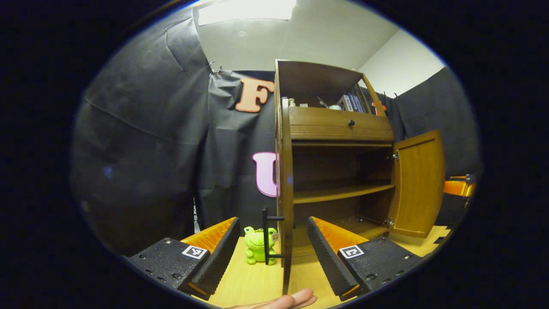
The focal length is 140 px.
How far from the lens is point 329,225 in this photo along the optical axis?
0.117m

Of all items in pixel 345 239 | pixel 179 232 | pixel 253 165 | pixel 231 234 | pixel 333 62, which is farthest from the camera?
pixel 333 62

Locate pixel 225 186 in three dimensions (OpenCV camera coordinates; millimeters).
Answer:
(-242, 167, 651)

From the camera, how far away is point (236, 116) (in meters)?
0.772

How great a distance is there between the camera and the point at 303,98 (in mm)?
848

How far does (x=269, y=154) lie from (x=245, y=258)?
0.640m

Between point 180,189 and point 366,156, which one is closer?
point 180,189

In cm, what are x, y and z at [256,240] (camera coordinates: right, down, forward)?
(-6.7, 36.5, 43.7)

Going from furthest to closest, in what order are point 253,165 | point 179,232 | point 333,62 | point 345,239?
point 333,62, point 253,165, point 179,232, point 345,239

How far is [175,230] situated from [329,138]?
0.708 m

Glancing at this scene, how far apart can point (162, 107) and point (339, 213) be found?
111.1 centimetres

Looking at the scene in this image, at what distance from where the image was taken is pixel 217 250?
75mm

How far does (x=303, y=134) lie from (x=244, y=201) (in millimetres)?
521

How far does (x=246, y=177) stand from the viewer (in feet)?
2.403

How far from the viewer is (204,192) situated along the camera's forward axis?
56.1 cm

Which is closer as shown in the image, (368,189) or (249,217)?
(368,189)

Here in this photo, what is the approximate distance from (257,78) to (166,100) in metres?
0.728

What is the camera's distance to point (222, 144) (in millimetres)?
681

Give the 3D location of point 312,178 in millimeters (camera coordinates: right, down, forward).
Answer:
(217, 138, 737)

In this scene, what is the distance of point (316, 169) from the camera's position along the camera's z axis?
0.742 meters

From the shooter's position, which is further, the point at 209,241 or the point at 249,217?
the point at 249,217

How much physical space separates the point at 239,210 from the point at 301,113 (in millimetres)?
634

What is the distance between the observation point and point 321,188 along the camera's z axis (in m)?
0.728
